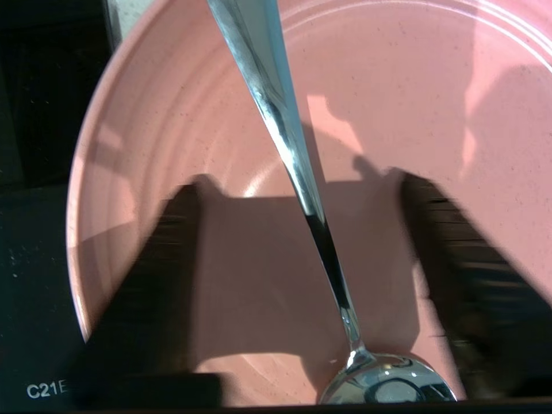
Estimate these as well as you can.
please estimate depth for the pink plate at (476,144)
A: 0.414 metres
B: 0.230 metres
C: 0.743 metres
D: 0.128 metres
D: 0.128 metres
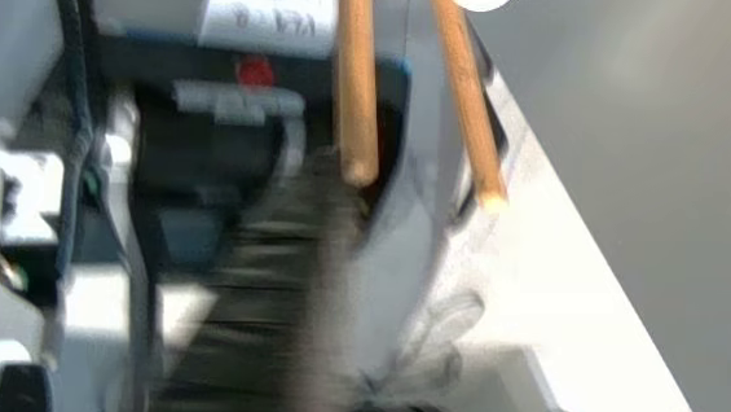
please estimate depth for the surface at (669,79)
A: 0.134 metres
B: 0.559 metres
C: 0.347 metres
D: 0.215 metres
D: 0.215 metres
